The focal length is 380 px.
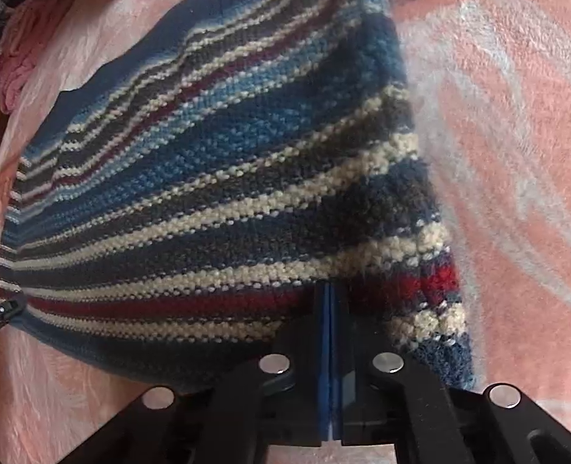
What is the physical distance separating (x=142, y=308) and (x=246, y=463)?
0.443 ft

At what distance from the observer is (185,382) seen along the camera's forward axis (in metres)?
0.15

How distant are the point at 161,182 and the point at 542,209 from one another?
0.550ft

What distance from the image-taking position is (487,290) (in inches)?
4.45

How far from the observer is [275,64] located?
0.15m

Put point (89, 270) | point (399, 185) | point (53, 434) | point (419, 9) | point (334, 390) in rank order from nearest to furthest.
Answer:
1. point (334, 390)
2. point (399, 185)
3. point (419, 9)
4. point (89, 270)
5. point (53, 434)

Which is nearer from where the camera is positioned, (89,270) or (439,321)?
(439,321)

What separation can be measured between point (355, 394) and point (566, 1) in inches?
6.71

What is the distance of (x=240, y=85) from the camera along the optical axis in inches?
6.36

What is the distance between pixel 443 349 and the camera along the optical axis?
9.6 centimetres

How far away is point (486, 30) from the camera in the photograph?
126 millimetres

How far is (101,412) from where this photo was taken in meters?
0.25

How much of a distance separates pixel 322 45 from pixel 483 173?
0.269ft

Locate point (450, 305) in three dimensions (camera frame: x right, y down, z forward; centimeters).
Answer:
(4.6, 2.2, 9.7)

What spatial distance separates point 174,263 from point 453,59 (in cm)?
14.9

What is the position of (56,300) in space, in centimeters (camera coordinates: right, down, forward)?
(-18.0, 5.7, 25.1)

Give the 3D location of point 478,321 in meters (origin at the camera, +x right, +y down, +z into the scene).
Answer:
(0.065, 0.032, 0.113)

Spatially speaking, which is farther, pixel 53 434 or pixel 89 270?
pixel 53 434

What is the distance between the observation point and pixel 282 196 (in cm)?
13.6

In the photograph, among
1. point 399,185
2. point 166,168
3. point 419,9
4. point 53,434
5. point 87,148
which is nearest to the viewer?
point 399,185

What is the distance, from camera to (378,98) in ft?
0.38

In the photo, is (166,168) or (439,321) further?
(166,168)

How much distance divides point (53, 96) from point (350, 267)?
1.904ft
